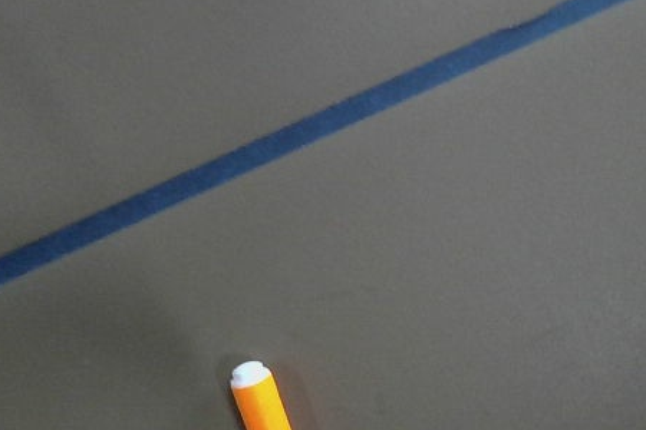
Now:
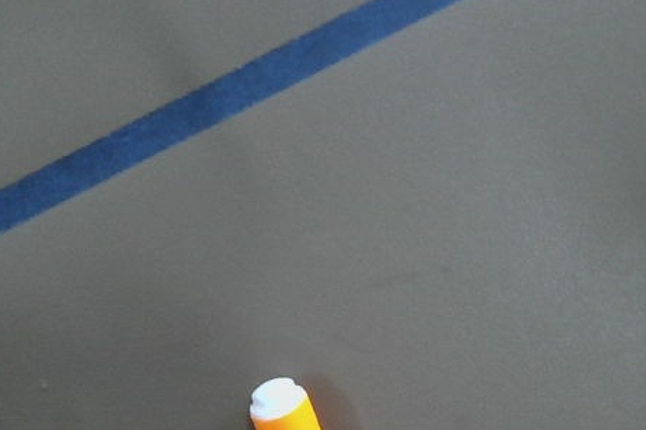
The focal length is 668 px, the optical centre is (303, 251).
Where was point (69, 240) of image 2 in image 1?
[113, 260]
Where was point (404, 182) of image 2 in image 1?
[343, 229]
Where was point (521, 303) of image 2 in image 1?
[424, 316]
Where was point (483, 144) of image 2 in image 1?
[397, 205]
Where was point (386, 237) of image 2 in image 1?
[330, 266]
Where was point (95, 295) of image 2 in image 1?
[128, 300]
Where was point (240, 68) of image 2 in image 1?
[235, 149]
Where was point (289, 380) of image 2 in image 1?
[258, 363]
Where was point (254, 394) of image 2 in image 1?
[234, 372]
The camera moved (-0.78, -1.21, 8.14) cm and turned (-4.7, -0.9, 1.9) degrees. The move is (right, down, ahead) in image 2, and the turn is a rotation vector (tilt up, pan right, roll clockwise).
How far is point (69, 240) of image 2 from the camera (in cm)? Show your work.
In image 1: (113, 260)
Lens distortion: small
Corrected for the turn = (113, 260) rotated by (4.7, 0.9, -1.9) degrees = (123, 211)
Disparity in x = 123 - 69 = 54 px
Pixels from centre = 123 - 303 = -180 px
Depth = (focal length * move right - pixels from centre * move ahead) / disparity = (668 * (-0.78) - (-180) * 8.14) / 54 = (-521.04 - (-1465.2)) / 54 = 944.16 / 54 = 17.5 cm
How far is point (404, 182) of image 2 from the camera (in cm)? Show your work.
In image 1: (343, 229)
Lens distortion: small
Corrected for the turn = (343, 229) rotated by (4.7, 0.9, -1.9) degrees = (352, 172)
Disparity in x = 352 - 404 = -52 px
Pixels from centre = 352 - 303 = 49 px
Depth = (focal length * move right - pixels from centre * move ahead) / disparity = (668 * (-0.78) - 49 * 8.14) / (-52) = (-521.04 - 398.86) / (-52) = -919.9 / (-52) = 17.7 cm
